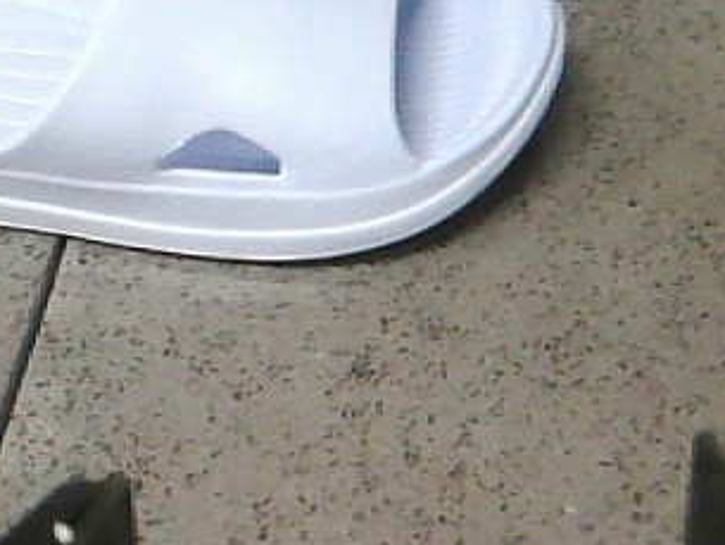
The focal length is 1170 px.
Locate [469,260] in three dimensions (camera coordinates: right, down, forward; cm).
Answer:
(2.9, -0.3, 31.4)

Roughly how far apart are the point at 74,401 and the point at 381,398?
0.075 meters

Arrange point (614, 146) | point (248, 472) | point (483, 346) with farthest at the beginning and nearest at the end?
point (614, 146) > point (483, 346) > point (248, 472)

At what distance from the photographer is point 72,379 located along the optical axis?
0.959ft

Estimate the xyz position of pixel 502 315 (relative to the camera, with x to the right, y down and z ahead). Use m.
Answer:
(0.036, 0.011, 0.302)

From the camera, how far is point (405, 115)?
311 millimetres

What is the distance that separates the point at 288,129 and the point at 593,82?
109 millimetres

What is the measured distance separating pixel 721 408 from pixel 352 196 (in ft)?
0.344

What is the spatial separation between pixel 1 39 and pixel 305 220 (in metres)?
0.111

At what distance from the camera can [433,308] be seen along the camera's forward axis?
0.304 m

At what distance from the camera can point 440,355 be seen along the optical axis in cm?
29.5

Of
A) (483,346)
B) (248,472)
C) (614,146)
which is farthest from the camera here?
(614,146)

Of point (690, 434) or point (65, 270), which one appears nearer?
point (690, 434)

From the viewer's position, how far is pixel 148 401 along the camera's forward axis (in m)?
0.288

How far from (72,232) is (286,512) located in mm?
101

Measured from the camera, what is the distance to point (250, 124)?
29.5 cm

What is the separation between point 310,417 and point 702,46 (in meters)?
0.178

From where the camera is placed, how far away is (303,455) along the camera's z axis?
27.8 cm

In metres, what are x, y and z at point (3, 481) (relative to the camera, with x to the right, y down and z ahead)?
(-0.083, 0.048, 0.275)

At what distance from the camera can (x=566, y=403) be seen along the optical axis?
28.6 centimetres

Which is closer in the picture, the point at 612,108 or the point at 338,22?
the point at 338,22

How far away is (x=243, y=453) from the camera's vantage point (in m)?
0.279

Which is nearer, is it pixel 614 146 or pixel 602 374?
pixel 602 374
